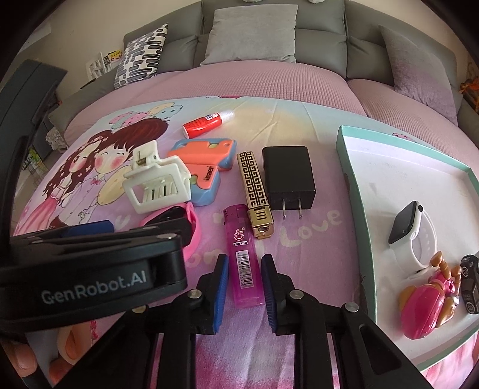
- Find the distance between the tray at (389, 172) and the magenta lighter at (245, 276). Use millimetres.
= 192
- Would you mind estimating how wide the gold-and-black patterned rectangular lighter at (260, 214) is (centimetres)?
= 1.5
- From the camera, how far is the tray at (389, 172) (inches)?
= 6.2
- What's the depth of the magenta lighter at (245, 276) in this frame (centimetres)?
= 11.2
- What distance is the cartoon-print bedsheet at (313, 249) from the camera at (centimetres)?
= 12.7
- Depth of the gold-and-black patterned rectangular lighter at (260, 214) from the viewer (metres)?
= 0.131
